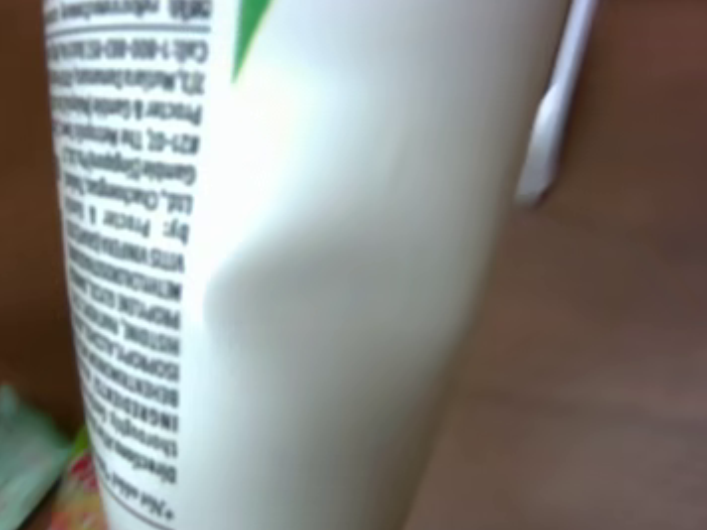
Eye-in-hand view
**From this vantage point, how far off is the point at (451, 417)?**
Roughly 0.38 m.

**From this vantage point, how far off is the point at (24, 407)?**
Roughly 0.42 m.

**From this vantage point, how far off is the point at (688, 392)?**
Roughly 0.36 m.

